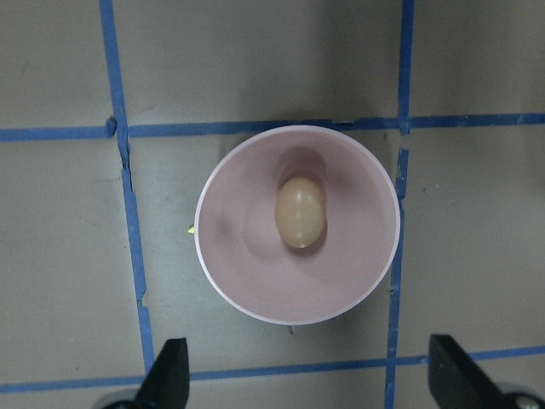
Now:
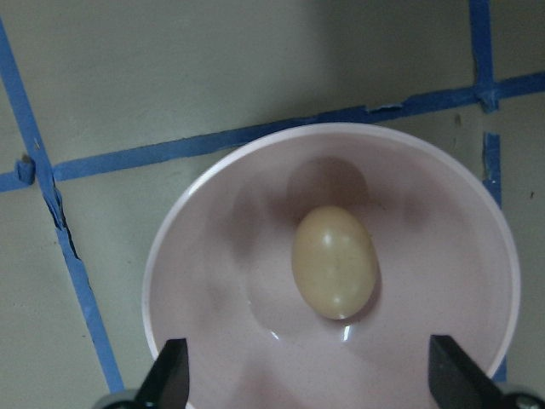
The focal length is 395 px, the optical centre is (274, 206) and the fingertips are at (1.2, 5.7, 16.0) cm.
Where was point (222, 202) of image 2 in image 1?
[240, 165]
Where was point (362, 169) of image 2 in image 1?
[325, 157]
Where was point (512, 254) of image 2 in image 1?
[398, 215]
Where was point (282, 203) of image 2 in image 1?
[273, 171]
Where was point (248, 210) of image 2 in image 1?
[253, 173]
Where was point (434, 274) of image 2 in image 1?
[358, 227]
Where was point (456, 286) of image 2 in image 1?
[368, 235]
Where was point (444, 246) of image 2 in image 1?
[365, 210]
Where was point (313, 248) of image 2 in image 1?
[289, 201]
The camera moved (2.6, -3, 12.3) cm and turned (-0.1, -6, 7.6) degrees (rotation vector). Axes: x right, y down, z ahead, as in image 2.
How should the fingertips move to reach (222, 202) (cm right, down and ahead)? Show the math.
In image 1: (240, 165)
Lens distortion: small
Corrected for the turn = (240, 165) rotated by (0.1, 6, -7.6) degrees = (276, 167)
Parallax in x = 276 − 222 = 54 px
Pixels from centre = 276 − 274 = 2 px
Depth = (focal length × move right − pixels from centre × move ahead) ÷ parallax = (395 × 2.6 − 2 × 12.3) ÷ 54 = (1027 − 24.6) ÷ 54 = 1002.4 ÷ 54 = 18.6 cm
Right of the camera = (x − centre x) × depth ÷ focal length = (222 − 274) × 18.6 ÷ 395 = -2.4 cm
Down from the camera = (y − centre y) × depth ÷ focal length = (202 − 206) × 18.6 ÷ 395 = -0.2 cm
Offset = (right, down, depth) − fingertips = (-2.4, -0.2, 18.6) − (1.2, 5.7, 16.0) = (-3.6, -5.9, 2.6) cm
Between the fingers? no
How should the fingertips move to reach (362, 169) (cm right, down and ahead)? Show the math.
In image 1: (325, 157)
Lens distortion: small
Corrected for the turn = (325, 157) rotated by (0.1, 6, -7.6) degrees = (361, 146)
Parallax in y = 146 − 169 = -23 px
Pixels from centre = 146 − 206 = -60 px
Depth = (focal length × move down − pixels from centre × move ahead) ÷ parallax = (395 × (-3) − (-60) × 12.3) ÷ (-23) = (-1185 − (-738)) ÷ (-23) = -447 ÷ (-23) = 19.4 cm
Right of the camera = (x − centre x) × depth ÷ focal length = (362 − 274) × 19.4 ÷ 395 = 4.3 cm
Down from the camera = (y − centre y) × depth ÷ focal length = (169 − 206) × 19.4 ÷ 395 = -1.8 cm
Offset = (right, down, depth) − fingertips = (4.3, -1.8, 19.4) − (1.2, 5.7, 16.0) = (3.1, -7.5, 3.4) cm
Between the fingers? no
